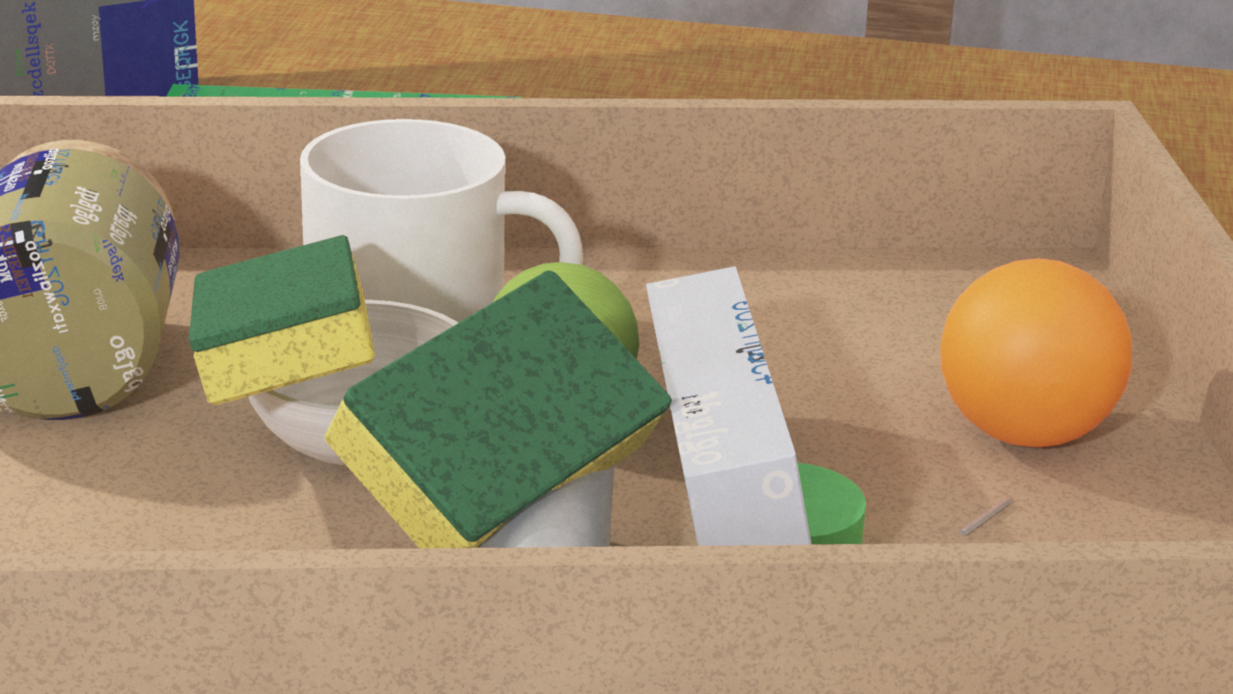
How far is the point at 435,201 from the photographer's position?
0.943 metres

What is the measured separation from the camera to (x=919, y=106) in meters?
1.076

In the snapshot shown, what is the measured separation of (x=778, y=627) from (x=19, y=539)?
0.300 metres

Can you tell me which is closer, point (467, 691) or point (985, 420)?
point (467, 691)

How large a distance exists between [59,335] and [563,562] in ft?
0.948

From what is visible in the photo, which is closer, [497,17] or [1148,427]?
[1148,427]

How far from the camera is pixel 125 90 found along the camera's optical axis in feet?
4.001

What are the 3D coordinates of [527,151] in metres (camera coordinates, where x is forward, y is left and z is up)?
(1.071, 0.041, 0.091)

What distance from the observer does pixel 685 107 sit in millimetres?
1066

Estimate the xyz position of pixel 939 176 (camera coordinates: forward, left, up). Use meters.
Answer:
(1.091, -0.154, 0.081)

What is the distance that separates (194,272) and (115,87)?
201 millimetres

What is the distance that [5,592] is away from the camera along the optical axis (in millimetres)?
707

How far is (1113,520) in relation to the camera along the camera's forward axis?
0.888 meters

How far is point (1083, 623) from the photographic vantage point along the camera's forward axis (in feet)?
2.426

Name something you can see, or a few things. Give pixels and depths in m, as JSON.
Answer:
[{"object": "mug", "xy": [421, 232], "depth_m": 0.948}, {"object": "sponge", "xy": [496, 415], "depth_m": 0.779}]

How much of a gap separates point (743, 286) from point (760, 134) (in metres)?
0.073

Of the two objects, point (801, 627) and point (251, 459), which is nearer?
point (801, 627)

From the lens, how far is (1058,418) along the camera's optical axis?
90.4 centimetres
